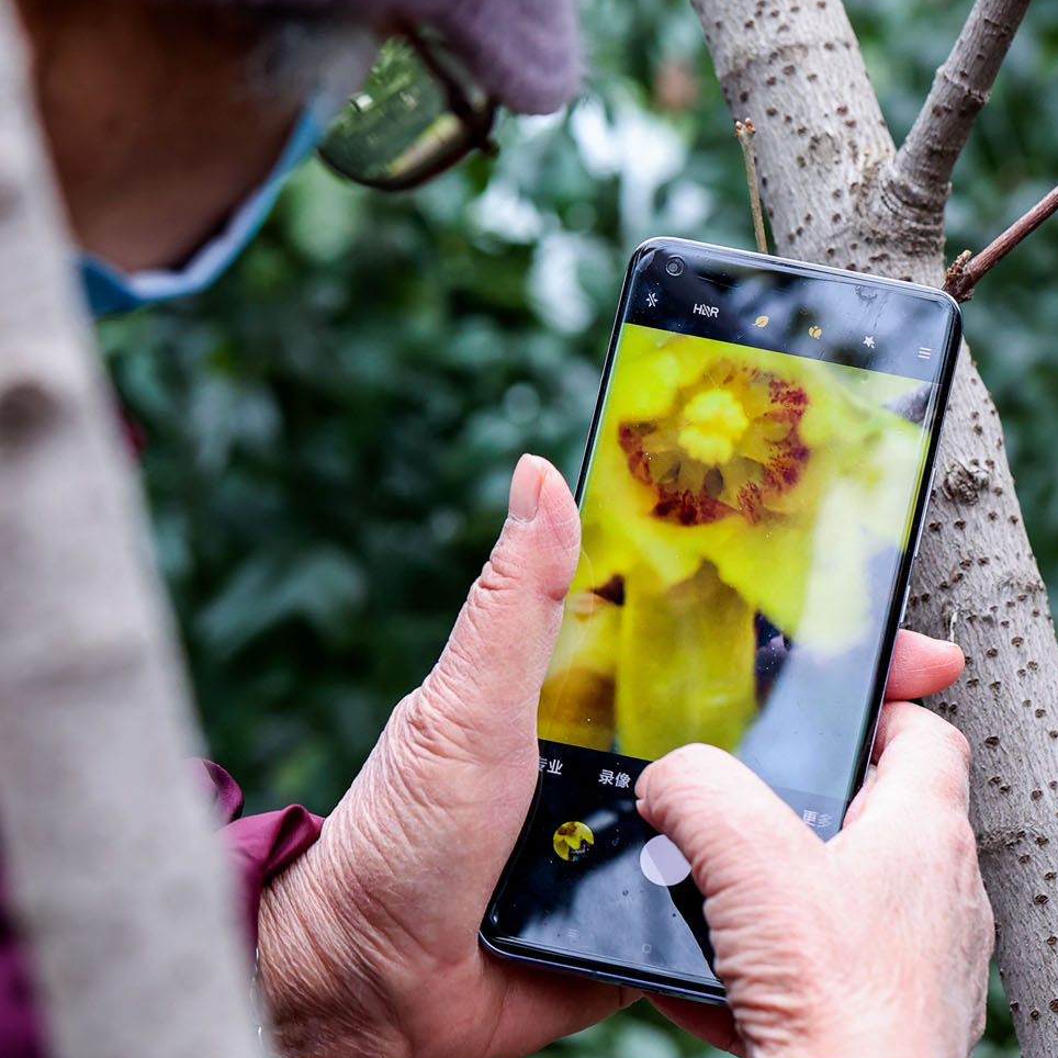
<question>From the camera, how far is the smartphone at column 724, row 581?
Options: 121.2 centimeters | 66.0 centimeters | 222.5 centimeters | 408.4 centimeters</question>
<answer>66.0 centimeters</answer>
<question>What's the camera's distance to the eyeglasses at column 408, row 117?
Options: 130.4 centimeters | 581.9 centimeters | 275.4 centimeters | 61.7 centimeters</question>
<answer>61.7 centimeters</answer>
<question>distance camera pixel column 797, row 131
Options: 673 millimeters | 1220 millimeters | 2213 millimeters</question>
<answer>673 millimeters</answer>
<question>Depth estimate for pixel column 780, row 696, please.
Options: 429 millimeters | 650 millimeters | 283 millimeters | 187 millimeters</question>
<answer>650 millimeters</answer>
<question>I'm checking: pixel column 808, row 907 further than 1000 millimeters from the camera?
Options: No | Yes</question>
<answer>No</answer>
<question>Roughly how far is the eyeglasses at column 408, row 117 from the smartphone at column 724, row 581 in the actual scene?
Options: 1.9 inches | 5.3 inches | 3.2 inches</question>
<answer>5.3 inches</answer>
